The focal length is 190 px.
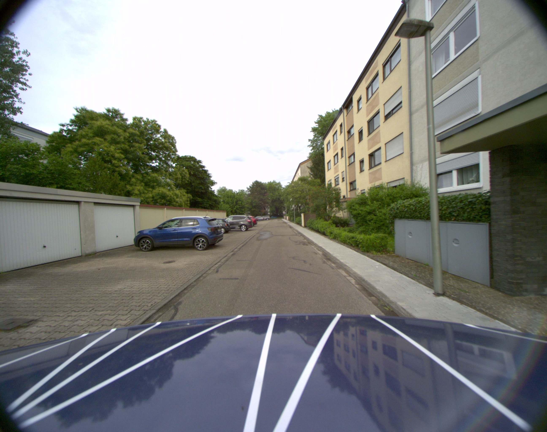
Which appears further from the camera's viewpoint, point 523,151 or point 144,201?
point 144,201

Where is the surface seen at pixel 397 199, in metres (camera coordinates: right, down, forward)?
(5.38, -0.81, 8.40)

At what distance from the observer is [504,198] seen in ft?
9.34

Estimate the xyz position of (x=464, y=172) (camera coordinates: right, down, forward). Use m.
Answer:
(8.05, -1.95, 8.13)

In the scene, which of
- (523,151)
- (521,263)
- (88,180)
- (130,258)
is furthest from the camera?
(88,180)

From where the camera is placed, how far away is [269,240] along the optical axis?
12482 mm

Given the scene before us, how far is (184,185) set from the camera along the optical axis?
2902 centimetres

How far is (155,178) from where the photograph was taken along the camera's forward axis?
773 inches

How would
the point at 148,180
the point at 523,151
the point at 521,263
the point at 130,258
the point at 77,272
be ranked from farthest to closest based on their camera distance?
1. the point at 148,180
2. the point at 130,258
3. the point at 77,272
4. the point at 521,263
5. the point at 523,151

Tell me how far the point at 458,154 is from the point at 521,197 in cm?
109

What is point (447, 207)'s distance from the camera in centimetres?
419

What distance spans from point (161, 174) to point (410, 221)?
24910 millimetres

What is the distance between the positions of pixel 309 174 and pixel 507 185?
3378cm

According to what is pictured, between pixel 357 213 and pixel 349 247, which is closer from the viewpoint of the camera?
pixel 349 247

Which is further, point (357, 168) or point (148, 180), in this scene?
point (148, 180)

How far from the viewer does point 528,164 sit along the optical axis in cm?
272

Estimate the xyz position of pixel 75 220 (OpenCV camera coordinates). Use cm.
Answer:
(-807, 8, 780)

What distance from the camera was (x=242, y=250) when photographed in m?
9.37

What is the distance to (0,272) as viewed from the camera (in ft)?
18.5

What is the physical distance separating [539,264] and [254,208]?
243 ft

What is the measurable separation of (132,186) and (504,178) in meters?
22.3

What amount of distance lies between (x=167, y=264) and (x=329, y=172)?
2512cm

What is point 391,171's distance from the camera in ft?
41.7
